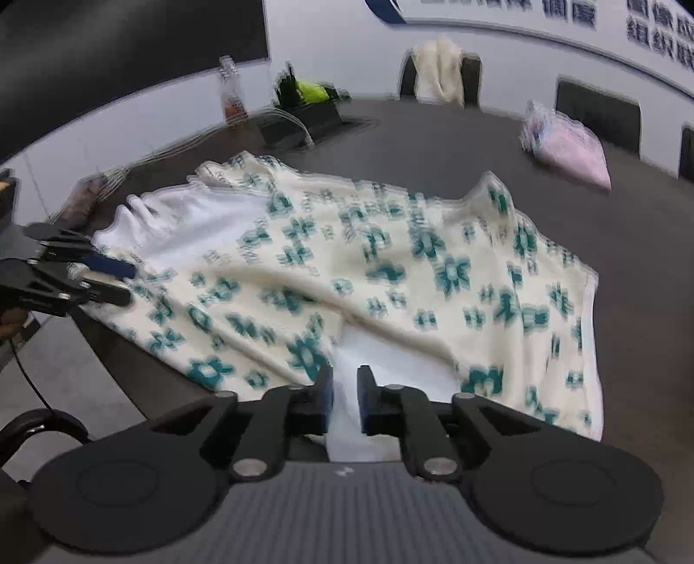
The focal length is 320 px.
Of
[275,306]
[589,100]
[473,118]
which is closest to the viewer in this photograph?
[275,306]

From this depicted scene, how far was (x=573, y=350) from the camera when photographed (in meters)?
0.198

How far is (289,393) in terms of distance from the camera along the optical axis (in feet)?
0.300

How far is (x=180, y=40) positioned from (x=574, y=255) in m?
2.271

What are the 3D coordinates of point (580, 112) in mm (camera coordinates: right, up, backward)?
(1161, 865, -1154)

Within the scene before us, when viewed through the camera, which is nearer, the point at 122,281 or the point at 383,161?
the point at 122,281

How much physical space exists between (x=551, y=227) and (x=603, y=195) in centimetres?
29.5

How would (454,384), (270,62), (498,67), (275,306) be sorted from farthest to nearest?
1. (270,62)
2. (498,67)
3. (275,306)
4. (454,384)

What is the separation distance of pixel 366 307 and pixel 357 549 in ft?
0.585

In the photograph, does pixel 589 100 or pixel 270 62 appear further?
pixel 270 62

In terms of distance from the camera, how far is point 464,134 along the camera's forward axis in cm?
66.2

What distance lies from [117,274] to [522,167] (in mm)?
638

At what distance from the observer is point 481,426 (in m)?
0.067

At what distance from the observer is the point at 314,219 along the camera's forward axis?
1.052 feet

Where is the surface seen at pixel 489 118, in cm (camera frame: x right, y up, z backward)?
(46.0, 53.4, -89.2)

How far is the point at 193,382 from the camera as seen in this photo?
179 millimetres

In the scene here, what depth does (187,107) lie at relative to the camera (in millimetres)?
1924

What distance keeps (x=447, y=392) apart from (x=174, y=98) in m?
2.471

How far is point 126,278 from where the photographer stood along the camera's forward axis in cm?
25.7

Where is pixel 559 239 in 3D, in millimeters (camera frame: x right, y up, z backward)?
(253, 53, -328)

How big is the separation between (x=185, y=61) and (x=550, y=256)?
7.217ft

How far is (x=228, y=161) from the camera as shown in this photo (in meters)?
0.471

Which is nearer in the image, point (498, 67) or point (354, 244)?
point (354, 244)
